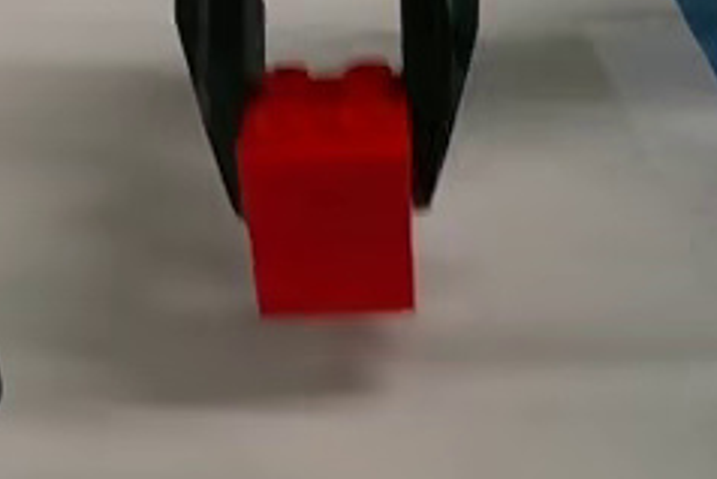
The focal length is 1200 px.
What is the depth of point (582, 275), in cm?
26.8
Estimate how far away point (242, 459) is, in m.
0.223
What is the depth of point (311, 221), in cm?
22.6
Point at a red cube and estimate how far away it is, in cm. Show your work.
Location: (332, 188)
Edge pixels: (323, 77), (328, 315)
Apparent size = sqrt((328 - 323)^2 + (315 - 77)^2) = 238 px
Real size: about 4.7 cm
Depth = focal length * real size / apparent size = 1200 * 4.7 / 238 = 23.7 cm
